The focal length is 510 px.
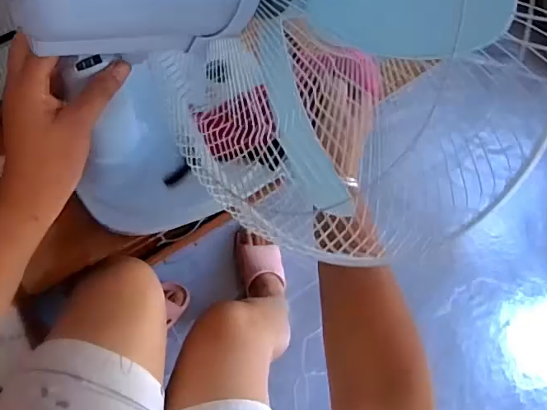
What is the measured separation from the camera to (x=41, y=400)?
1.496 ft

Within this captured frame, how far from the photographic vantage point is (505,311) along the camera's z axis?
4.813 feet

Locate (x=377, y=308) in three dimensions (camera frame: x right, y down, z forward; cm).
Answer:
(9.2, 8.6, 42.2)

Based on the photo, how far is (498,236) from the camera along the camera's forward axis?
1.618 m

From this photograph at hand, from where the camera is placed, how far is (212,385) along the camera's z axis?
592 millimetres

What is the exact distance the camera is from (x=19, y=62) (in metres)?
0.298

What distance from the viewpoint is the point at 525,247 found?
164.8 cm

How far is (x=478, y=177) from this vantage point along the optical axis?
1525mm

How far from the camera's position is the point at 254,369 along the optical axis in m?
0.635

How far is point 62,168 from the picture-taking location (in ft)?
1.031

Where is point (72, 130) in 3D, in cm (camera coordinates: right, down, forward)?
(-13.2, -5.0, 31.5)
